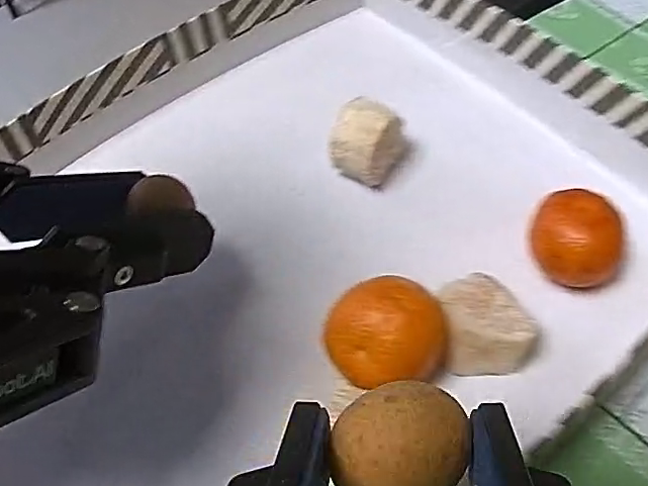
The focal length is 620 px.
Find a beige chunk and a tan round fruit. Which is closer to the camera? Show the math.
Beige chunk: pixel (492, 333), depth ≈ 17.4 cm
Tan round fruit: pixel (397, 452), depth ≈ 10.7 cm
Comparison: 10.7 < 17.4
Closer: tan round fruit
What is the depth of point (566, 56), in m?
0.23
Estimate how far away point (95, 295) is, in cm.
12.3
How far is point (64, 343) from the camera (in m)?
0.10
